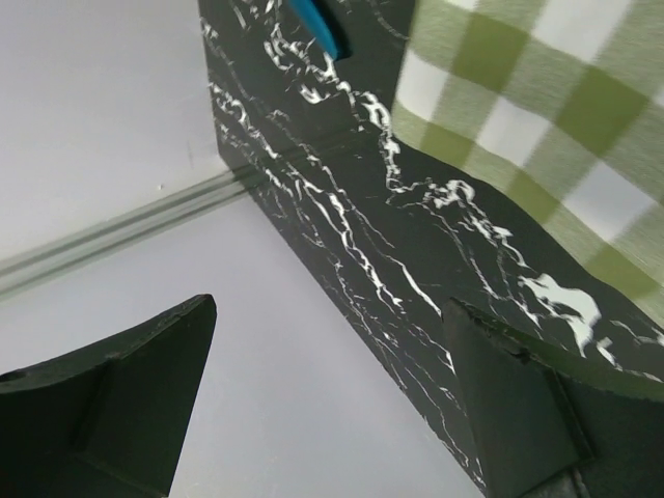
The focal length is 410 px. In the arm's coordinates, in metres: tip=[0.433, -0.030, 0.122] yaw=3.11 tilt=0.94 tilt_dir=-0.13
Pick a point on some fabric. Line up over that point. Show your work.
Fabric: at (535, 95)
Spot straight below the gripper: (509, 202)
Error right in the image ≈ -0.005 m, after correcting for the viewing angle (in raw pixels, the point is right of the landing spot)
Error up in the image ≈ 0.053 m
Image right, in the arm's axes = (cos(yaw), sin(yaw)) = (cos(3.11), sin(3.11)) = (-1.000, 0.032)
Image up, in the arm's axes = (-sin(yaw), cos(yaw)) = (-0.032, -1.000)
Move = error right × image right + error up × image up = -0.005 × (-1.000, 0.032) + 0.053 × (-0.032, -1.000) = (0.003, -0.053) m
Target = tip + move = (0.433, -0.030) + (0.003, -0.053) = (0.436, -0.083) m
Length of the move = √(0.003² + (-0.053)²) = 0.053 m
Lined up before moving (within 0.02 m)? 0.053 ≥ 0.02, so no
